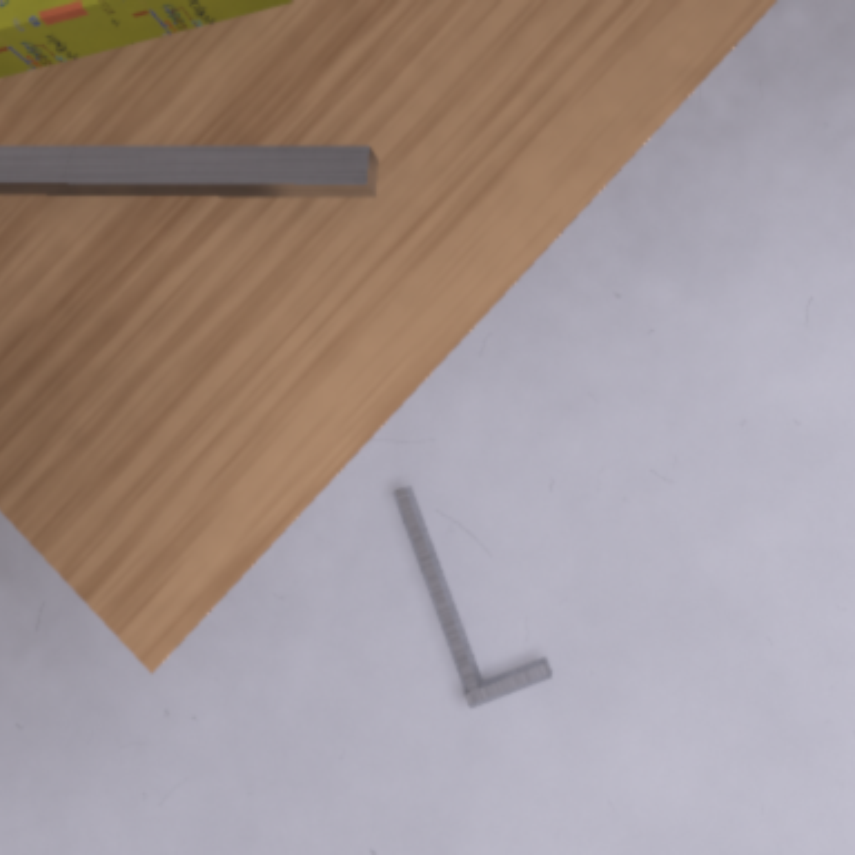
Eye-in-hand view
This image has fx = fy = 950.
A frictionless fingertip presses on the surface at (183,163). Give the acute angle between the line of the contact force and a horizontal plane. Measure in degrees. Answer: 90 degrees
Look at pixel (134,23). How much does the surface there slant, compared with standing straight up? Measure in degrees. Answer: 0 degrees
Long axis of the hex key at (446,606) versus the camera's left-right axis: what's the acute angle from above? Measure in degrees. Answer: 69 degrees
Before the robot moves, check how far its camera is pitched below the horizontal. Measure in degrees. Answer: 76 degrees
